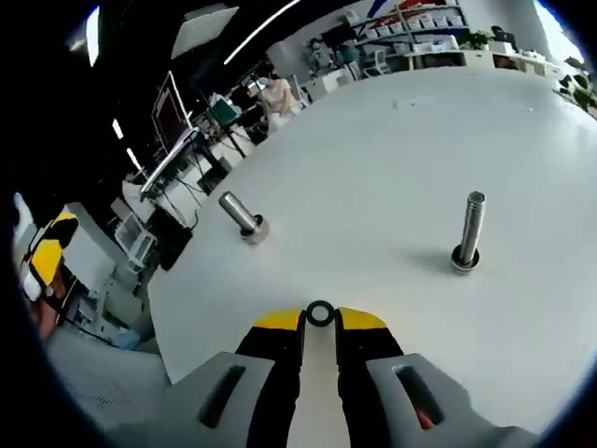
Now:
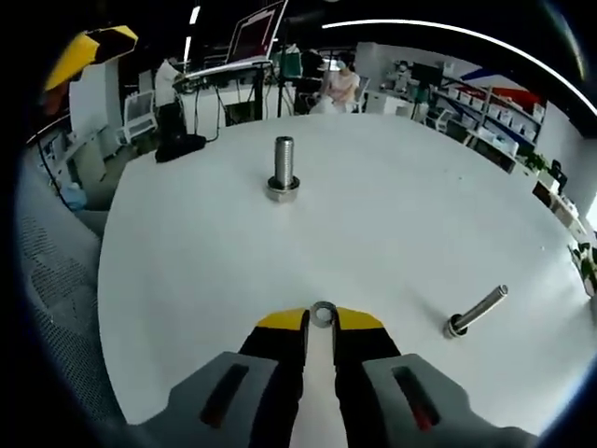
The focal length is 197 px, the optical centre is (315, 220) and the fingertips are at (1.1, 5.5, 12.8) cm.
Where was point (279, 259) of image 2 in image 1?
[272, 290]
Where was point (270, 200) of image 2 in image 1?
[249, 245]
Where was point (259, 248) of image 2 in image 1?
[256, 290]
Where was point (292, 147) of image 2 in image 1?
[235, 197]
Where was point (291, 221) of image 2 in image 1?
[271, 252]
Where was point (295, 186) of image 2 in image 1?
[260, 222]
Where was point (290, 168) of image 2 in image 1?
[246, 212]
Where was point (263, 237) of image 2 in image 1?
[255, 279]
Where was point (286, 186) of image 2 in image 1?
[255, 227]
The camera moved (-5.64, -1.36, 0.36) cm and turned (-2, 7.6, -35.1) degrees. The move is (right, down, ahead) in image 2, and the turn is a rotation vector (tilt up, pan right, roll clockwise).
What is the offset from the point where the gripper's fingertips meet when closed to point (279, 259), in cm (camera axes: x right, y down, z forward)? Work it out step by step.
Same point in image 1: (272, 290)
Lens distortion: small
Without the rotation = (272, 290) rotated by (2, -7.6, 35.1) degrees = (213, 239)
Shift in x = 213 - 279 = -66 px
Pixels from centre = 213 - 315 = -102 px
Depth = (focal length * move right - pixels from centre * move ahead) / shift = (197 * (-5.64) - (-102) * 0.36) / (-66) = (-1111.08 - (-36.72)) / (-66) = -1074.36 / (-66) = 16.3 cm
Right of the camera: about -3.1 cm
Down from the camera: about 3.3 cm
Offset = (right, down, depth) - fingertips = (-3.1, 3.3, 16.3) - (1.1, 5.5, 12.8) = (-4.2, -2.2, 3.5) cm
Is that point where the fingertips would close? no
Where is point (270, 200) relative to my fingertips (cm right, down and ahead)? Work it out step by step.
Same point in image 1: (249, 245)
Lens distortion: small
Without the rotation = (249, 245) rotated by (2, -7.6, 35.1) degrees = (219, 187)
Shift in x = 219 - 270 = -51 px
Pixels from centre = 219 - 315 = -96 px
Depth = (focal length * move right - pixels from centre * move ahead) / shift = (197 * (-5.64) - (-96) * 0.36) / (-51) = (-1111.08 - (-34.56)) / (-51) = -1076.52 / (-51) = 21.1 cm
Right of the camera: about -5.0 cm
Down from the camera: about -2.3 cm
Offset = (right, down, depth) - fingertips = (-5.0, -2.3, 21.1) - (1.1, 5.5, 12.8) = (-6.1, -7.8, 8.3) cm
Is that point where the fingertips would close? no
